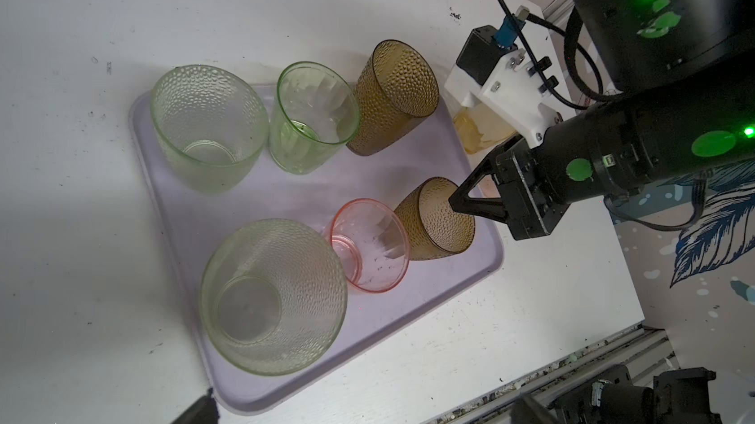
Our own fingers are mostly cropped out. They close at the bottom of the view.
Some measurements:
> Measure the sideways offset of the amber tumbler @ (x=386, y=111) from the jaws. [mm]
right by 26 millimeters
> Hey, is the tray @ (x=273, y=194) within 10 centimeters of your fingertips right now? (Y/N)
N
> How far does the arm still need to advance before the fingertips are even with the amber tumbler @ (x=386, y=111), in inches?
9.3 inches
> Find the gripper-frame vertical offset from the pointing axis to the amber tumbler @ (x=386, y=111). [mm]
up by 59 millimeters
